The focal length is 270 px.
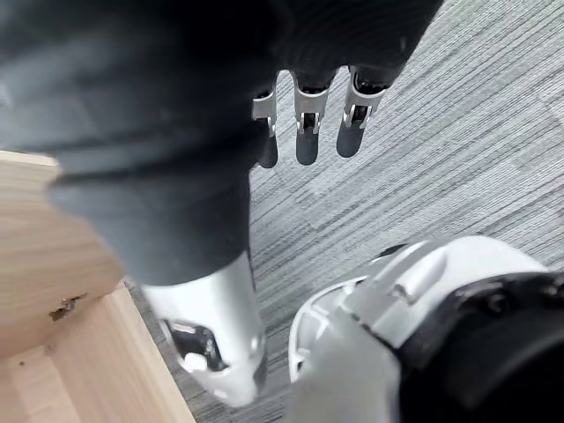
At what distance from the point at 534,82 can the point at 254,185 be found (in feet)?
1.649

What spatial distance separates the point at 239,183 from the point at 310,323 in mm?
55

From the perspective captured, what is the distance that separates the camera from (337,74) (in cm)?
50.3

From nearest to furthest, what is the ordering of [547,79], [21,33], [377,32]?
[21,33] < [377,32] < [547,79]

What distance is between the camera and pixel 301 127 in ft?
0.549

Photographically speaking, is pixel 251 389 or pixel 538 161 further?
pixel 538 161

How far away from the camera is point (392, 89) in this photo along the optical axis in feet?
1.556

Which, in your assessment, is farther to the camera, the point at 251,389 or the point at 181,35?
the point at 251,389

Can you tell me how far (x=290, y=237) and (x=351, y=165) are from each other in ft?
0.622

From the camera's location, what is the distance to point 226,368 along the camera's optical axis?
2.41 inches

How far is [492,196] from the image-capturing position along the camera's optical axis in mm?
440

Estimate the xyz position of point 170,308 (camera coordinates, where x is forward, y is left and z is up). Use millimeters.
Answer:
(57, 22, -19)

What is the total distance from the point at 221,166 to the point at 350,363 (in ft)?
0.172

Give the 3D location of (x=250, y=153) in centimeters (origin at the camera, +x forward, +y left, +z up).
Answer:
(5.4, 0.5, 1.4)

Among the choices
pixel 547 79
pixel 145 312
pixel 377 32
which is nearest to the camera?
pixel 377 32

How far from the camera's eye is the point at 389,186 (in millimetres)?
490

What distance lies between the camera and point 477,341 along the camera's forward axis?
0.174ft

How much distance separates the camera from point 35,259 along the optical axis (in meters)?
0.470

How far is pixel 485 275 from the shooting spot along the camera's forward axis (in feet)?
0.206

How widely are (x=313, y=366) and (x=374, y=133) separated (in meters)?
0.493

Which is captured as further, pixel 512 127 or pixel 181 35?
pixel 512 127

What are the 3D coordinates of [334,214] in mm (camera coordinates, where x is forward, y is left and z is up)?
(529, -118, 13)
